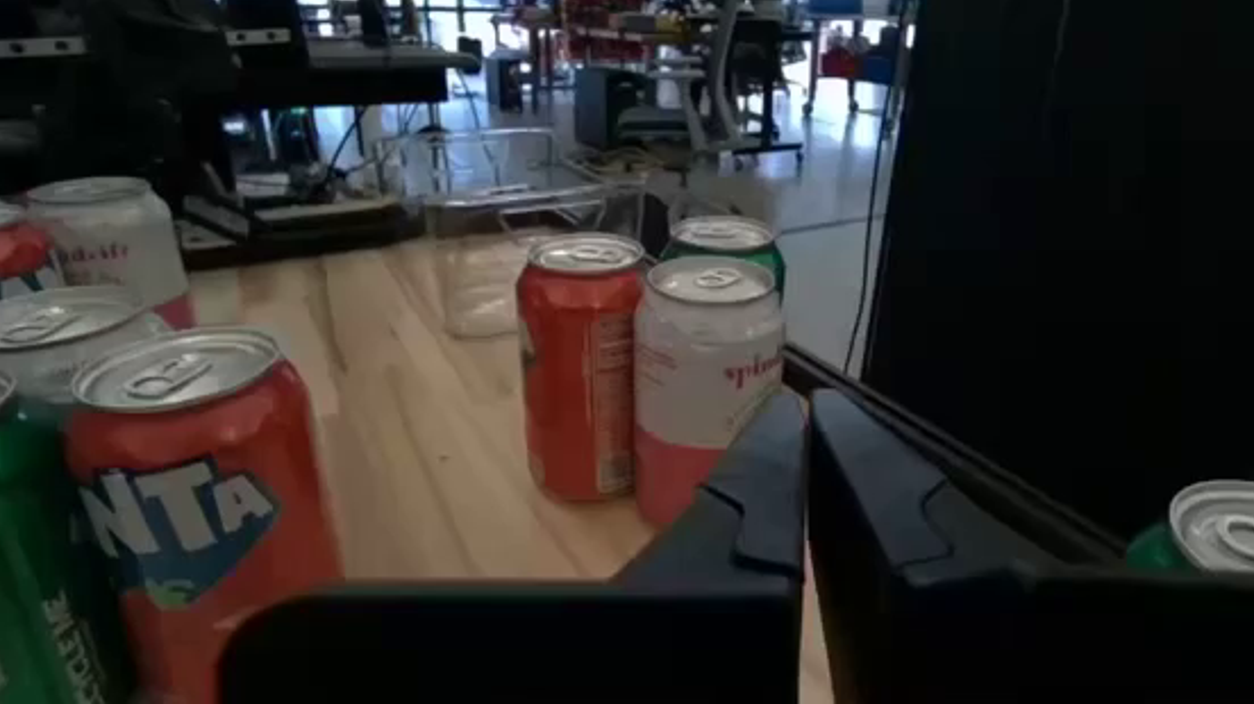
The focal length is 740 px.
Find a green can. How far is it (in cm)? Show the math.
Position in the image: (737, 237)
Endpoints: (674, 229), (784, 263)
Span in pixels = √((784 - 674)² + (263 - 229)²) = 115 px
Actual span ≈ 5.8 cm
Depth = focal length × actual span / span in pixels = 740 × 5.8 / 115 = 37.3 cm
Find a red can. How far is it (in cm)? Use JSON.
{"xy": [580, 285], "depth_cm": 31.8}
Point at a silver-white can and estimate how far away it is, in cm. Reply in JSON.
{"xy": [105, 219], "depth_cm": 38.2}
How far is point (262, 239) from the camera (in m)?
0.646
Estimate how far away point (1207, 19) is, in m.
1.034
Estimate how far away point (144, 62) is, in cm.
43.8
